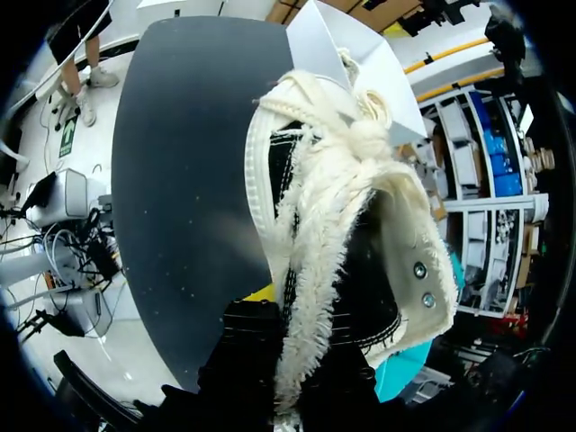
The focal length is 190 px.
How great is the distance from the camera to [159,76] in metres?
0.229

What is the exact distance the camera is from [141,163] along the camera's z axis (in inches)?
9.00

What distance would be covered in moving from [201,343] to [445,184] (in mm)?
2575

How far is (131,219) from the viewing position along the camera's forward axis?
0.725ft

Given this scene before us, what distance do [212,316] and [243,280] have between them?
86 mm

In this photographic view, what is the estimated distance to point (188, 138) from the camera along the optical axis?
0.867 feet

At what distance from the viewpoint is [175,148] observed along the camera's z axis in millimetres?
255

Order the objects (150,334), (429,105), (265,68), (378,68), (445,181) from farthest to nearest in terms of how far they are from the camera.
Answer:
1. (445,181)
2. (429,105)
3. (378,68)
4. (265,68)
5. (150,334)

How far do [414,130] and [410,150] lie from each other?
73.47 inches

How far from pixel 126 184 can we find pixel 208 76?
0.814 ft

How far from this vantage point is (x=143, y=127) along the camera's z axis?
0.226m

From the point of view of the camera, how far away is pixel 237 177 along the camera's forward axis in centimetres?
30.1

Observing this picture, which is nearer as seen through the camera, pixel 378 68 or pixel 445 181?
pixel 378 68

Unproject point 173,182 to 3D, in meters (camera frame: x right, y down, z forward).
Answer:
(-0.178, -0.049, 0.254)

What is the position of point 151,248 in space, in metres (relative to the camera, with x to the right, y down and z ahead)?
(-0.210, 0.053, 0.234)

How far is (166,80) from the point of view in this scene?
236 millimetres

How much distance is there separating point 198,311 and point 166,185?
0.209 metres

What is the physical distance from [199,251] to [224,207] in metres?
0.081

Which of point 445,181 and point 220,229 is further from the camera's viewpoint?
point 445,181

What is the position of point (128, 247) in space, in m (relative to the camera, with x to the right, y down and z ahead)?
(-0.249, 0.053, 0.215)

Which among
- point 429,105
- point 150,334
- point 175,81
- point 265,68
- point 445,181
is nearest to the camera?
point 150,334

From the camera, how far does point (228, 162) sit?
11.60 inches

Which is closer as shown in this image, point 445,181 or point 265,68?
point 265,68
